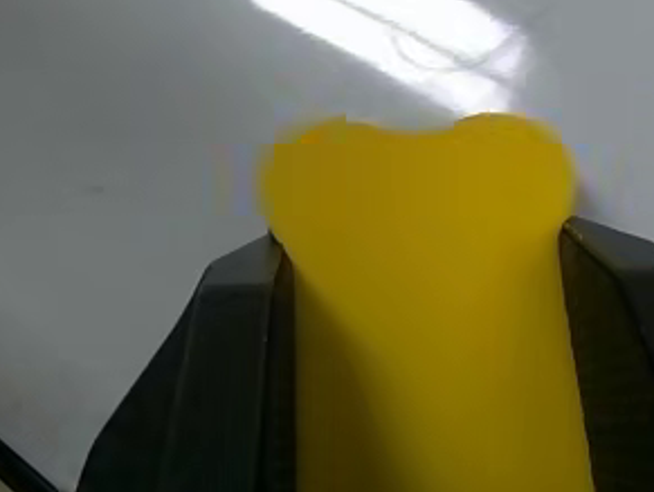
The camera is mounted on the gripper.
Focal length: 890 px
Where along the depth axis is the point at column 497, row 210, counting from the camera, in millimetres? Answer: 94
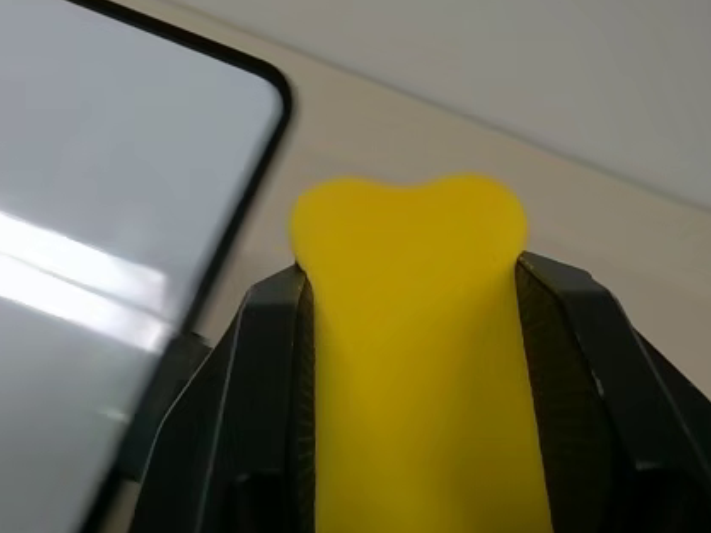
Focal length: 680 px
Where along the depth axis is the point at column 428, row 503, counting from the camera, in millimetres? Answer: 84
